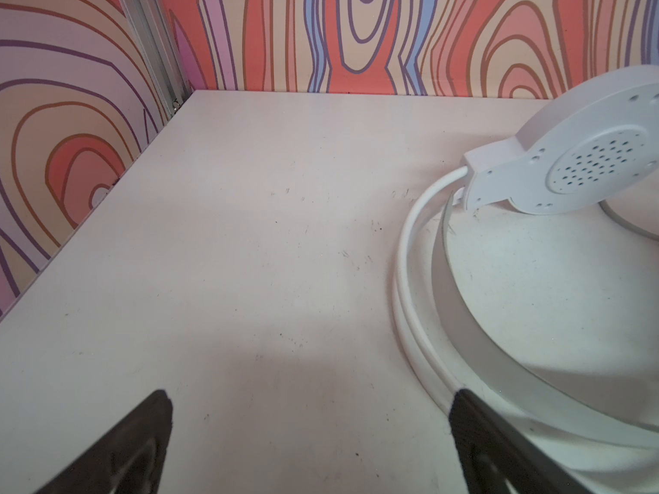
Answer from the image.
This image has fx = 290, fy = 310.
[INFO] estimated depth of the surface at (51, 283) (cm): 20.4
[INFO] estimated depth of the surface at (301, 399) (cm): 16.0
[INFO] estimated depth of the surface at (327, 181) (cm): 27.2
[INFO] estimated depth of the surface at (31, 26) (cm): 24.0
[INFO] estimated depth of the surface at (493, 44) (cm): 36.0
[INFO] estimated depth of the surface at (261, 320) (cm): 18.8
